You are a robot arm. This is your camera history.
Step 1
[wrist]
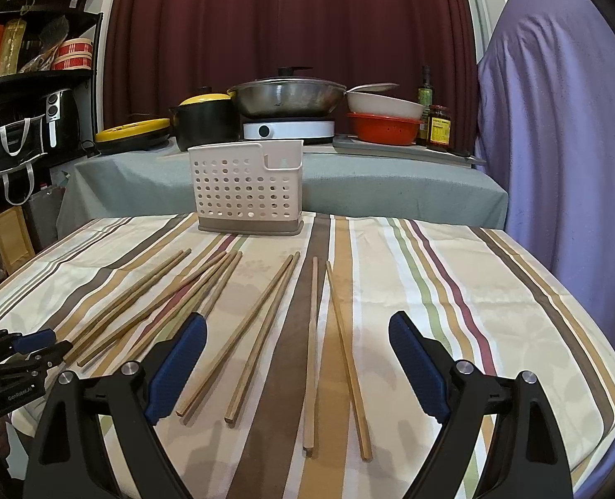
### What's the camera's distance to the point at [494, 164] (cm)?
63.3 centimetres

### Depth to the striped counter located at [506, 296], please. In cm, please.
24.7 centimetres

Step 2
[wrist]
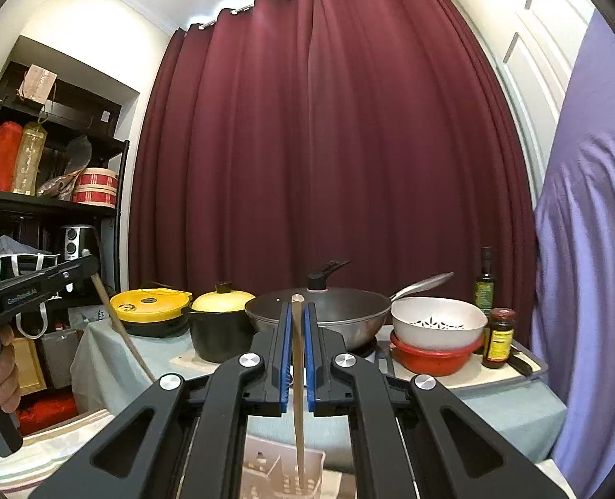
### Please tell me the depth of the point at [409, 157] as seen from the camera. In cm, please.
81.6 centimetres

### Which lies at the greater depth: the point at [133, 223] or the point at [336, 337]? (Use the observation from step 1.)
the point at [133, 223]

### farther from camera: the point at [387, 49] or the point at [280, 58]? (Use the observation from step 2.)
the point at [280, 58]

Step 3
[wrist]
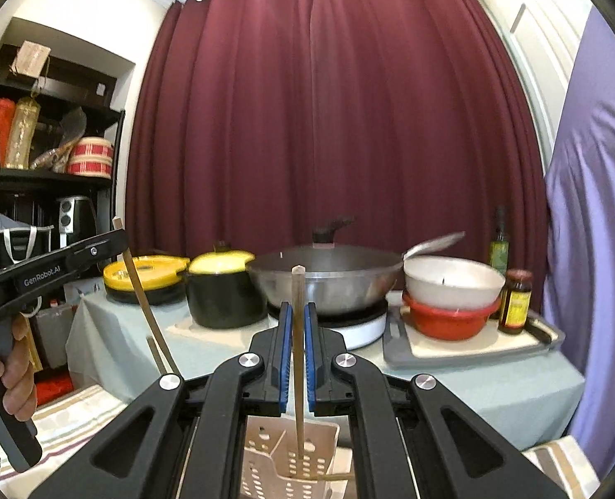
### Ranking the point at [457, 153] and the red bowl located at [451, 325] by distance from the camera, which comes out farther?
the point at [457, 153]

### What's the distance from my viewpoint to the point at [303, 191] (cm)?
90.9 centimetres

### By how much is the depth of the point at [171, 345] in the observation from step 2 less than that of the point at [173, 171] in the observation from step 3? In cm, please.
36.5 centimetres

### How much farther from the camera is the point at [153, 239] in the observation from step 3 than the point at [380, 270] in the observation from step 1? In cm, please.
75.7 centimetres

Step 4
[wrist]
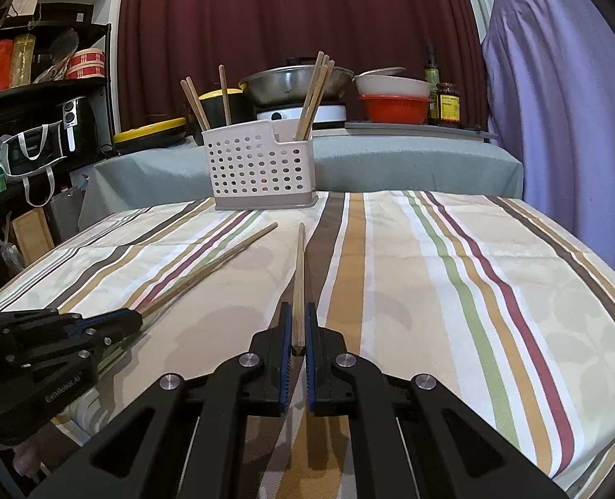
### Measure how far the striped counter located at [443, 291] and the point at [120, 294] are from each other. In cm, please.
30.4 centimetres

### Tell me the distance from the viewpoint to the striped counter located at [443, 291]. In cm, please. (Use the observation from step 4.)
18.4 centimetres

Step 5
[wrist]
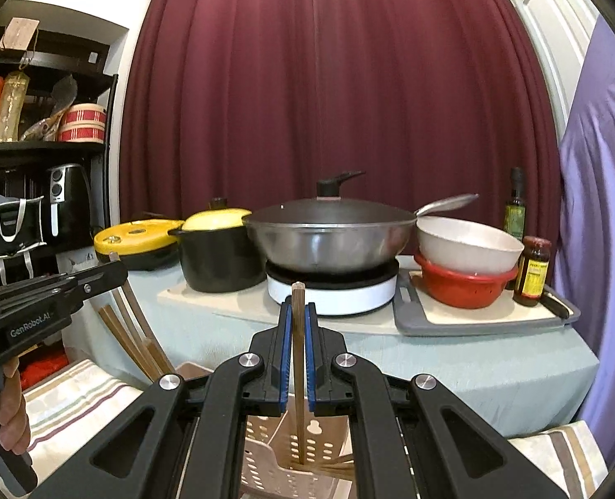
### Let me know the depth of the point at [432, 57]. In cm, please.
58.9 centimetres

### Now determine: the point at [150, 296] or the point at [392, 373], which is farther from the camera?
the point at [150, 296]

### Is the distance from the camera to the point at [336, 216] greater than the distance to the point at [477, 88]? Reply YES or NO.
NO

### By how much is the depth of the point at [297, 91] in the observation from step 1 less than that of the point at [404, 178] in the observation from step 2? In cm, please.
32.4 centimetres

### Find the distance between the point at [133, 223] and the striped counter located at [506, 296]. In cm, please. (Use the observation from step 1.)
67.9 centimetres

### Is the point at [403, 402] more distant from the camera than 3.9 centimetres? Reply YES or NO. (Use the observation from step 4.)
YES

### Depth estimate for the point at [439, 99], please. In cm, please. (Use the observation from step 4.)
53.4 centimetres

